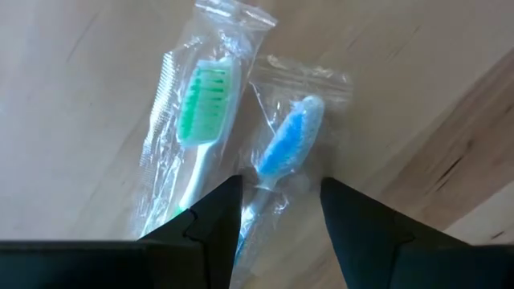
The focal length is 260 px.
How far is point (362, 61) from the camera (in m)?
0.079
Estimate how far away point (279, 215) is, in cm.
10.5
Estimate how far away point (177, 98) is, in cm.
9.2
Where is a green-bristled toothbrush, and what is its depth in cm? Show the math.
Position in the image: (197, 104)
Opposite edges: (177, 130), (222, 142)
Size in the image = sqrt((222 - 177)**2 + (142 - 130)**2) = 47 px
True size ~ 1.6 cm
Distance = focal length * true size / size in the image = 260 * 1.6 / 47 = 8.9 cm
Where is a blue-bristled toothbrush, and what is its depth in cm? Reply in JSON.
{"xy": [287, 148], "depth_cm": 9.2}
